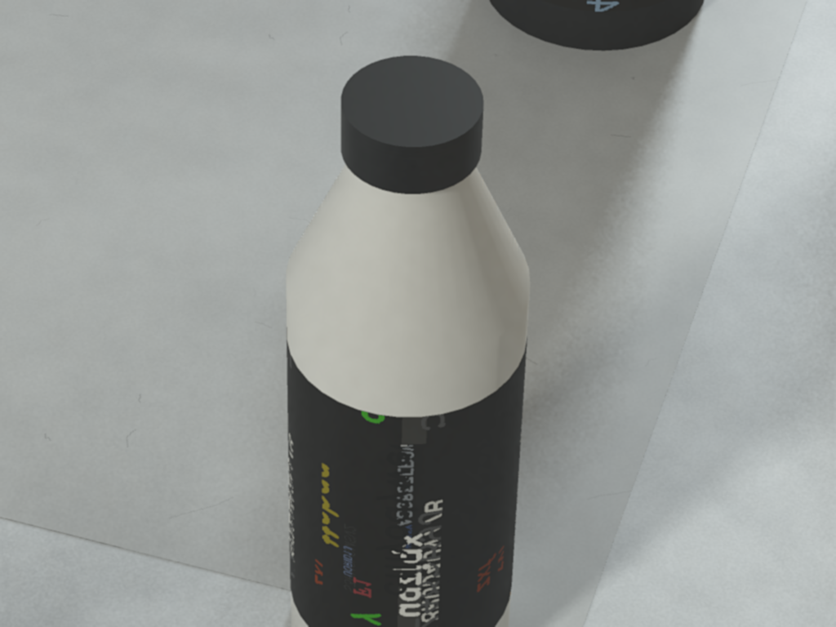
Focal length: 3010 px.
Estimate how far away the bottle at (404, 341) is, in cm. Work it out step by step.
Actual size ≈ 5.3 cm
Endpoints: (286, 341), (526, 341)
Size in the image = 526 − 286 = 240 px
Distance = focal length × actual size ÷ size in the image = 3010 × 5.3 ÷ 240 = 66.5 cm
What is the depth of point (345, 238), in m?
0.64
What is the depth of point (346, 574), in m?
0.70
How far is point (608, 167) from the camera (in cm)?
87.0
